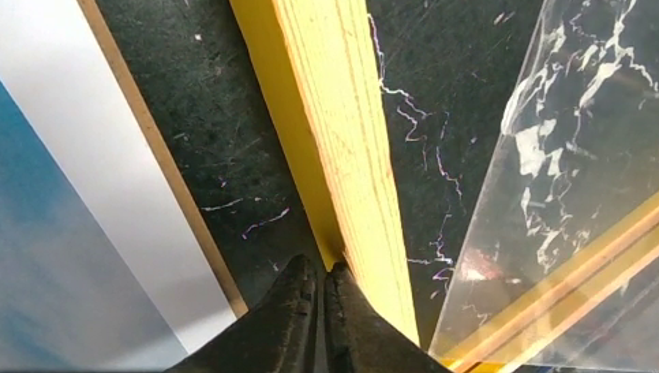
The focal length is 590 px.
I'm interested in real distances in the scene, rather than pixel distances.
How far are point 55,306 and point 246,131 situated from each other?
5.1 cm

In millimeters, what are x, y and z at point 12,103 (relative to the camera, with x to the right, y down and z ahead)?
(-47, -12, 87)

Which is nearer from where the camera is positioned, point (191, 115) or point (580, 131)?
point (191, 115)

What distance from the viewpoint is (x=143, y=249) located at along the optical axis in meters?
0.119

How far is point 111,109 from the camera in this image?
0.097 meters

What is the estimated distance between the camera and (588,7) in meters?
0.165

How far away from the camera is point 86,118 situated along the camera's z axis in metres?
0.095

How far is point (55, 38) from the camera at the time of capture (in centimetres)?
8.5

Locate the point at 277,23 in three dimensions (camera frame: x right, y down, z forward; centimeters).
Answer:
(-0.8, -2.5, 9.3)

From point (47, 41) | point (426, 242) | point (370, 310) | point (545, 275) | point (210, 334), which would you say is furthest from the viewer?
point (545, 275)

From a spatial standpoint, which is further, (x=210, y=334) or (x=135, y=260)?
(x=210, y=334)

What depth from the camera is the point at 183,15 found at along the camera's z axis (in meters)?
0.099

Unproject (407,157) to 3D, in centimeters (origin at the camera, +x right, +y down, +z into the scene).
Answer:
(2.1, -0.8, 15.9)

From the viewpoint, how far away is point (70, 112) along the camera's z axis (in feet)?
0.305

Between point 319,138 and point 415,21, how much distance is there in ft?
0.128

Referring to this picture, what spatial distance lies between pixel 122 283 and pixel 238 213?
2.9 centimetres

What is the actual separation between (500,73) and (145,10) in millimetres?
101

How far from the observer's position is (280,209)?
0.142m

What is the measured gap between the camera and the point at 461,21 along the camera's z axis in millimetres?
139

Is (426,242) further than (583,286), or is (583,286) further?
(583,286)

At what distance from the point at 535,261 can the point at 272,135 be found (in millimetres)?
173

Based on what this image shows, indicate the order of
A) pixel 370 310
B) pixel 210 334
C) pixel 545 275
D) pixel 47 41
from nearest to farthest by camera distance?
pixel 47 41 < pixel 370 310 < pixel 210 334 < pixel 545 275

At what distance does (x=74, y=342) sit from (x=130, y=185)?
0.133 ft
